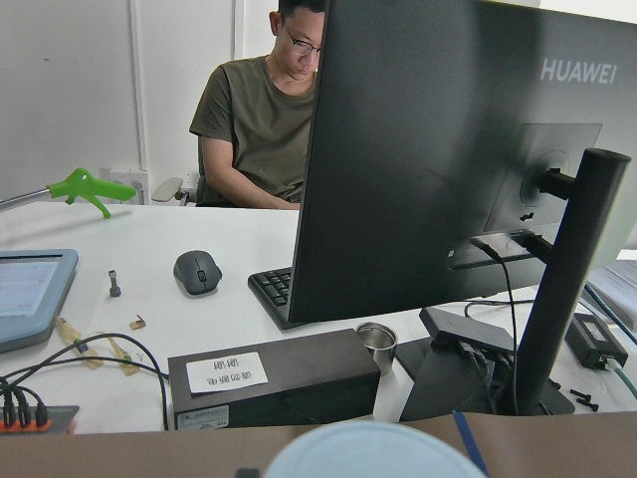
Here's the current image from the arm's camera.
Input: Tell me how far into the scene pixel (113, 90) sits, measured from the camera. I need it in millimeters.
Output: 2018 mm.
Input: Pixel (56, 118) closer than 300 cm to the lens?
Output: Yep.
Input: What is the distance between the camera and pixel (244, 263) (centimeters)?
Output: 83.3 cm.
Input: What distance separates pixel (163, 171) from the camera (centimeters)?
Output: 221.7 cm.
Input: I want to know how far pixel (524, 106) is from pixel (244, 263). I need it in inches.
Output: 21.5 in.
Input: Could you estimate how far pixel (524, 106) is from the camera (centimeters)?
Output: 43.4 cm.
